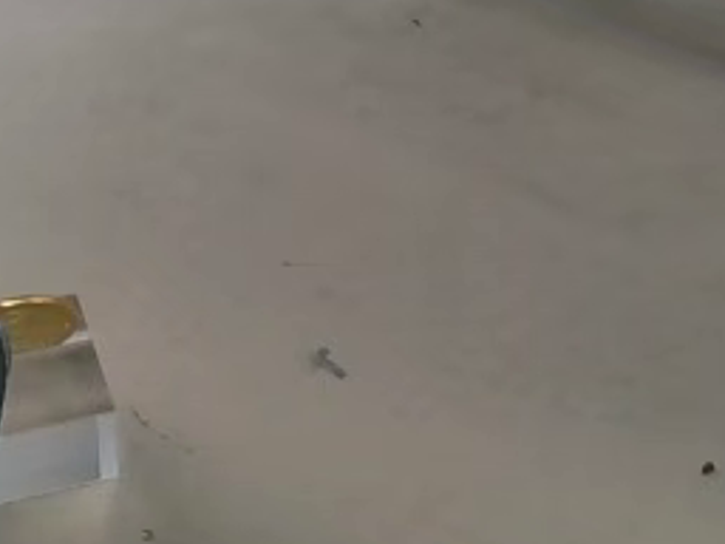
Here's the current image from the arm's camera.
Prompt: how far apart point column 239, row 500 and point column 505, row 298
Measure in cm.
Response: 7.8 cm

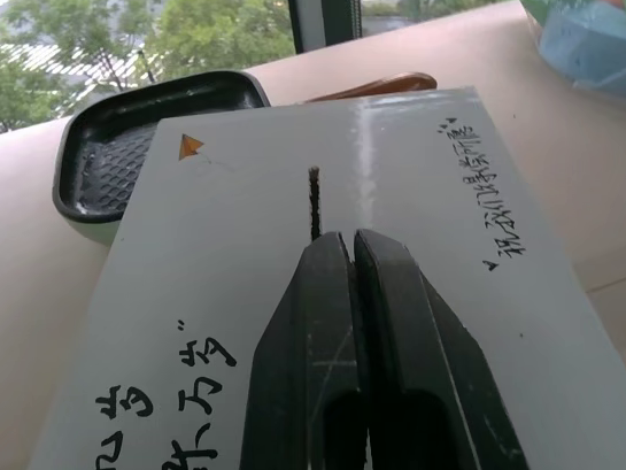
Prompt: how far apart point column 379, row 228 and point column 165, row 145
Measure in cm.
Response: 7.8 cm

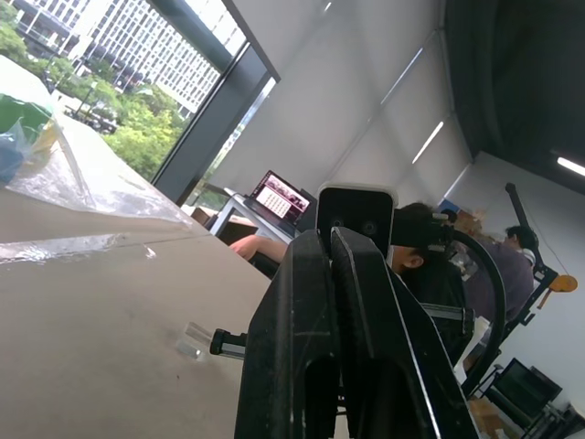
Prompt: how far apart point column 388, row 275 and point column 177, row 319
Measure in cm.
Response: 35.8 cm

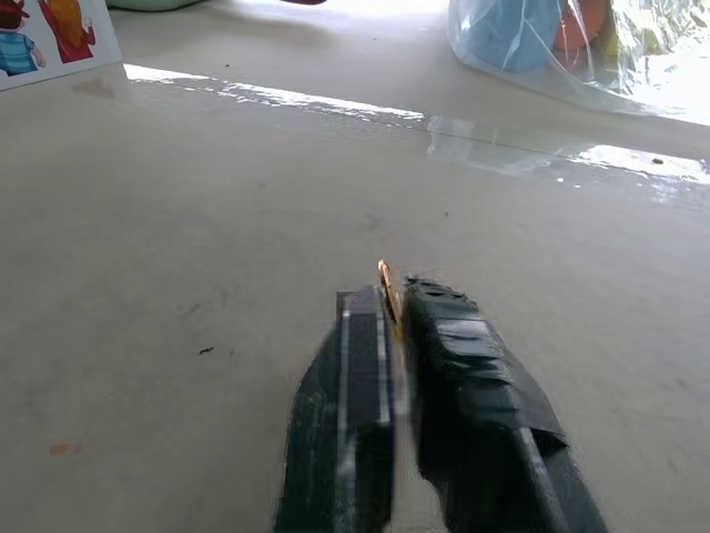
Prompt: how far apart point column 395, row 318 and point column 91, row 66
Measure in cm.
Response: 31.1 cm

